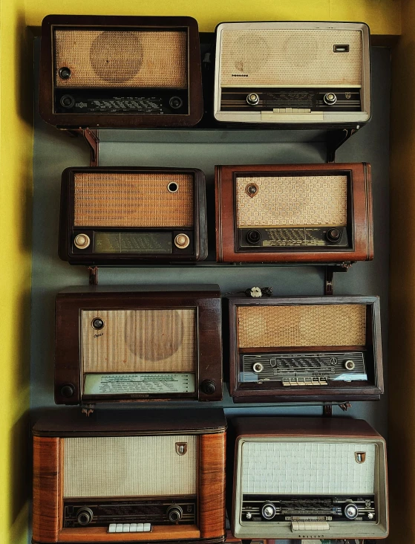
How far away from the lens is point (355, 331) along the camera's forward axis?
1.45 meters

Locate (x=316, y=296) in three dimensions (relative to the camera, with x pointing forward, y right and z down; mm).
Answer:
(1430, 362, 80)

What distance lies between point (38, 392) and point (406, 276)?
1.44 m

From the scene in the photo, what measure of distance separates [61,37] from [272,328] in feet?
3.70

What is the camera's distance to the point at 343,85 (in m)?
1.37

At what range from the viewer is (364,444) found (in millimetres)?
1419

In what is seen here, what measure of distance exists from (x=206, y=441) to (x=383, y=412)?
0.77 m

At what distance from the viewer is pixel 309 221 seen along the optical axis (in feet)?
4.58

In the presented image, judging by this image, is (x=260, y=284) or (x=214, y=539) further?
(x=260, y=284)

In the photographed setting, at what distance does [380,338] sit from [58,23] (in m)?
1.42

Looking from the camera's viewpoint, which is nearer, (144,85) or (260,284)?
(144,85)

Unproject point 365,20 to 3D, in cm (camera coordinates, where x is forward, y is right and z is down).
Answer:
(161, 59, -94)

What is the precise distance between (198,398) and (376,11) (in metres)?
1.54

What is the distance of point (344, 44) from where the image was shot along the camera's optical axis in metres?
1.36

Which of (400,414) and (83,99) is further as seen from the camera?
(400,414)

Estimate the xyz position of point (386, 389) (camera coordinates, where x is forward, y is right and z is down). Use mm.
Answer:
(1706, 708, 463)

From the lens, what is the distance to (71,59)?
1.32m

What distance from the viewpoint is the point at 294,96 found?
1.37 m

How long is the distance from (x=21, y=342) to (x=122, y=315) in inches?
18.4

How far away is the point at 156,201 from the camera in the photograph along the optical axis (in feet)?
4.48

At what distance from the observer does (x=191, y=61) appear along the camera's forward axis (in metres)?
1.32
